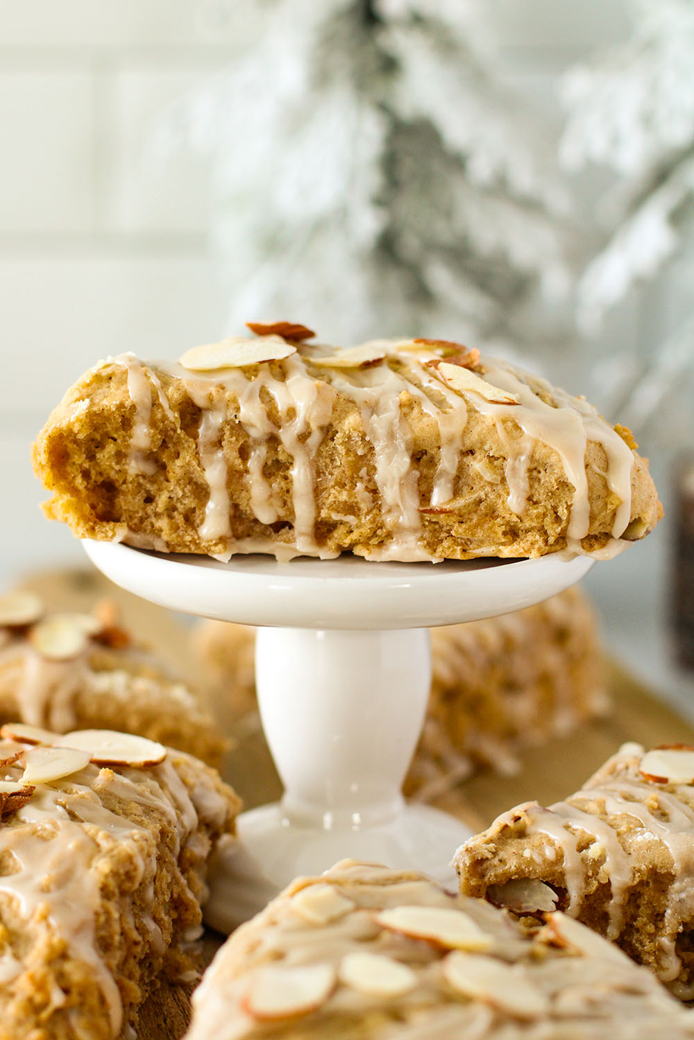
camera-to-glazed scone at <339, 453> distance: 0.277 metres.
closer one (the white ceramic cake stand, the spot at pixel <37, 653>): The white ceramic cake stand.
distance camera to the sliced almond at <436, 925>: 0.229 metres.
range the glazed scone at <339, 453> to the sliced almond at <436, 925>: 0.085 metres.
